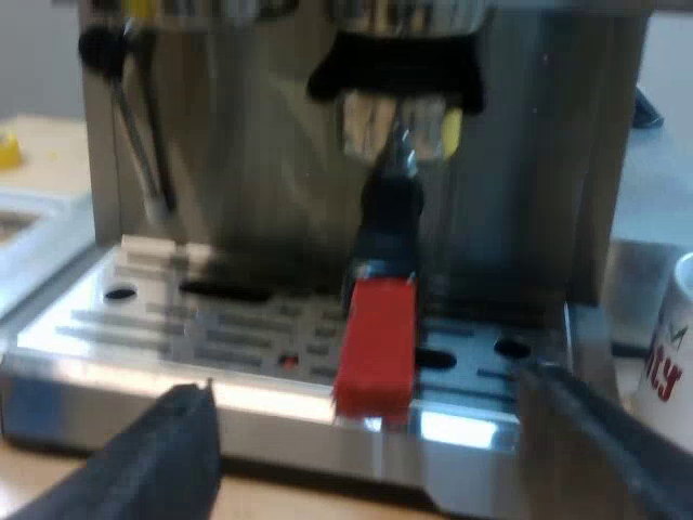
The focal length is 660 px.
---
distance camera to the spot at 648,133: 0.576 metres
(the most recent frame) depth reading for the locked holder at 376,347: 0.208 metres
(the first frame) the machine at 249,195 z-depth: 0.399 metres
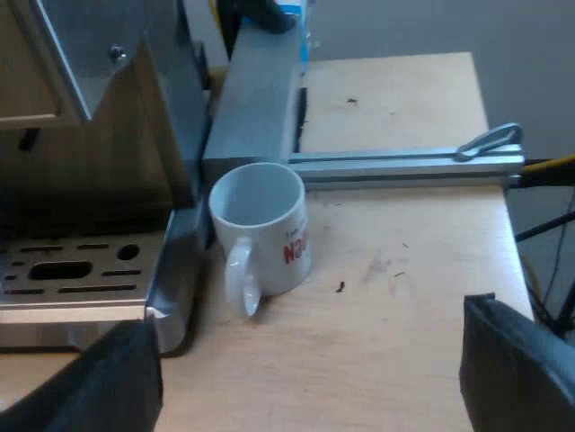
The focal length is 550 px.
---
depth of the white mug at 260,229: 0.441 metres
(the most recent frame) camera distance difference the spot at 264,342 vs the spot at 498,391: 0.378 metres
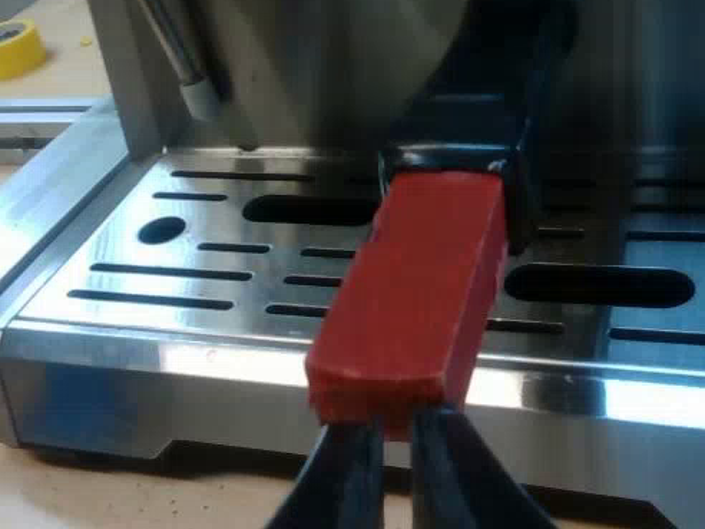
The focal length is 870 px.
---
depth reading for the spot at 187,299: 0.303 metres
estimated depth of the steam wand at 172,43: 0.354 metres
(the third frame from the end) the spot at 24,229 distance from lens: 0.536 metres
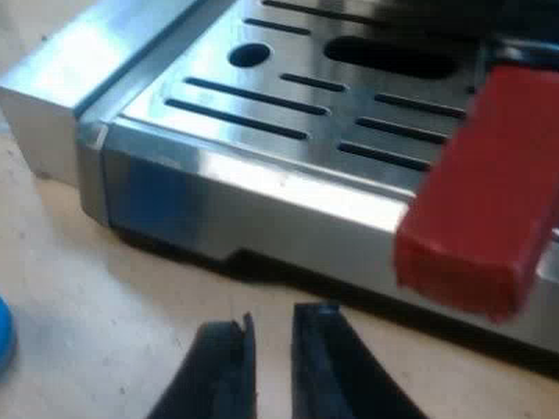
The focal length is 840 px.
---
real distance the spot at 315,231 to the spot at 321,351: 0.196 metres
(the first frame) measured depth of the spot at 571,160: 0.353 metres
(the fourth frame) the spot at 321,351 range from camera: 0.099 metres
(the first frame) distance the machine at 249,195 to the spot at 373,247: 0.167 metres
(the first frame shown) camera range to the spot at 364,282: 0.234 metres
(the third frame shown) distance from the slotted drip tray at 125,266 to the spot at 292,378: 0.094 metres
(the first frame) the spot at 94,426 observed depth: 0.324 metres
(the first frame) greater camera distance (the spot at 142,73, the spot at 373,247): the spot at 142,73
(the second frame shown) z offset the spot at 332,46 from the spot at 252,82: 0.755 metres
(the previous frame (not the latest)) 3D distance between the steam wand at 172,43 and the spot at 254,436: 0.165 metres
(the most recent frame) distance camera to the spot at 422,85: 0.324 metres
